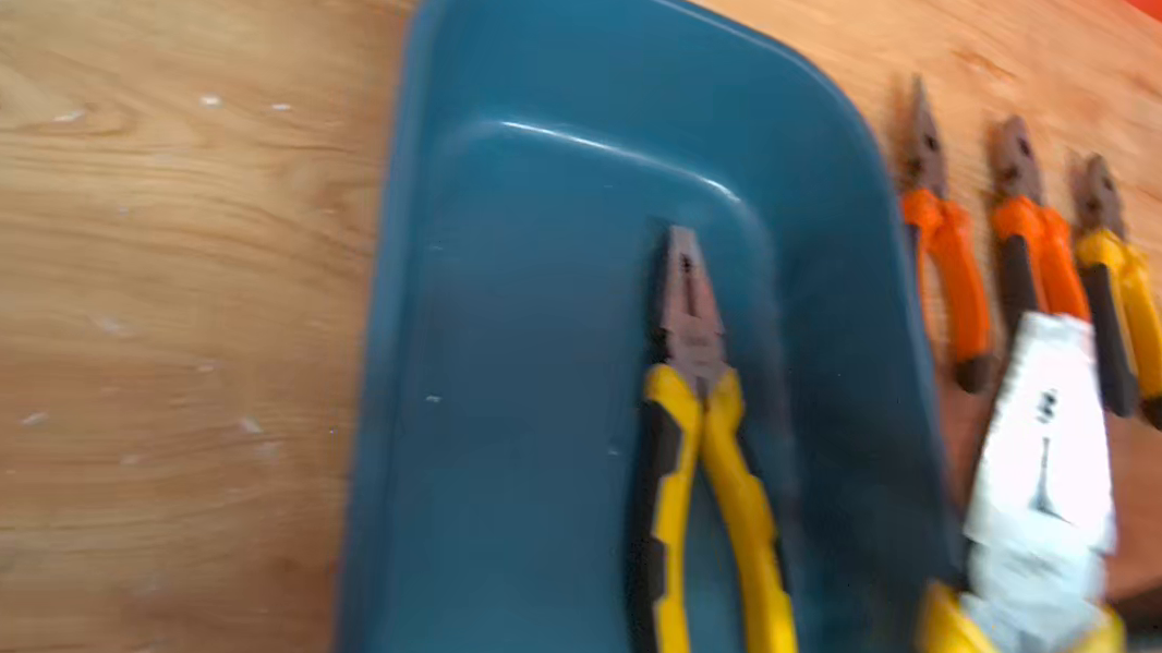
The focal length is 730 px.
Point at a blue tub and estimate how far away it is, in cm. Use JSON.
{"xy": [602, 117], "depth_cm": 26.8}
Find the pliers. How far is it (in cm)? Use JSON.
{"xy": [935, 221], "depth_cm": 34.8}
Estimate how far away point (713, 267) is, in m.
0.284
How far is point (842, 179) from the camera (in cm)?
26.7
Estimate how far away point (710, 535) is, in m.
0.246
